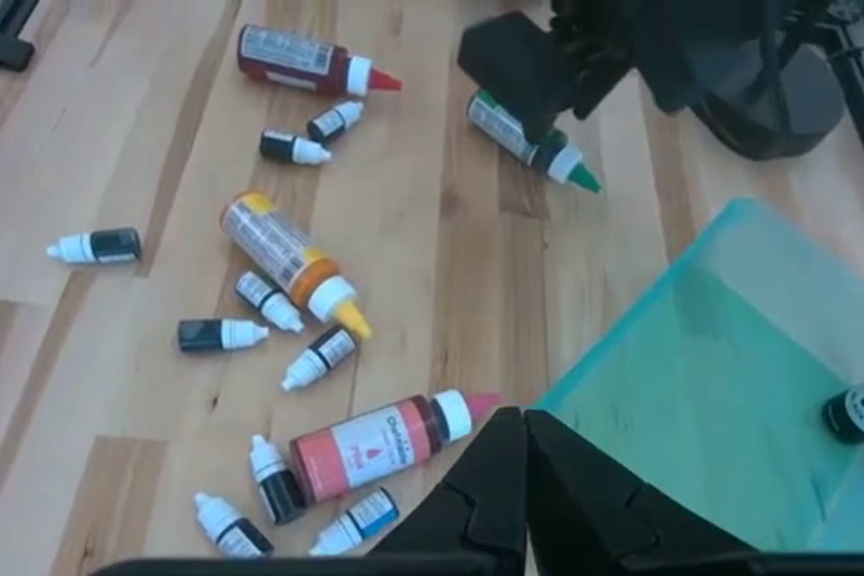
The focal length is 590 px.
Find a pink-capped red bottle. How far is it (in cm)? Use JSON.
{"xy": [384, 441], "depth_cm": 30.9}
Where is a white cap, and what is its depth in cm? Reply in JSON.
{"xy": [450, 399], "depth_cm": 33.0}
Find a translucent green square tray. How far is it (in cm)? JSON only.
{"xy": [759, 326], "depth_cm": 43.2}
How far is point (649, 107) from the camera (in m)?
0.525
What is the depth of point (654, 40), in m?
0.313
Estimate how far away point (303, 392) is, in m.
0.347
